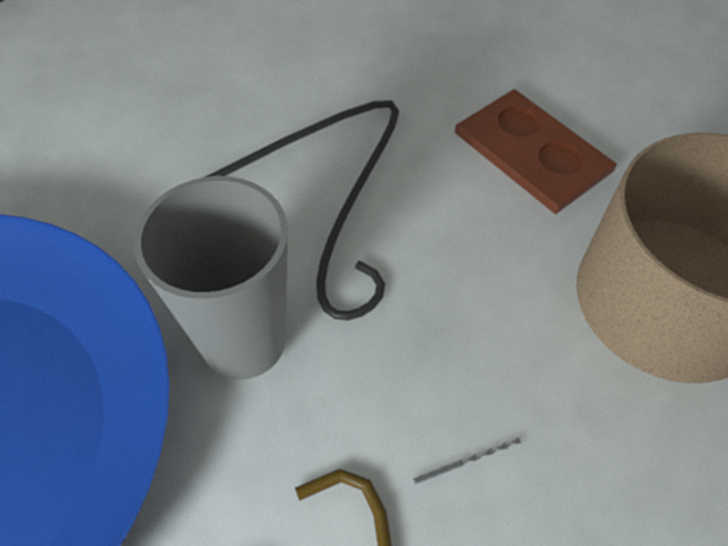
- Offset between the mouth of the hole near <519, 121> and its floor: 5 millimeters
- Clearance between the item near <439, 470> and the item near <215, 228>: 97 millimeters
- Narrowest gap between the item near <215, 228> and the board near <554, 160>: 182 millimeters
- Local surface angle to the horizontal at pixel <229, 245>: 84°
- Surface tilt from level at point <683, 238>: 0°
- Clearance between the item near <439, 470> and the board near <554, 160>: 156 millimeters
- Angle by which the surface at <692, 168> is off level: 90°
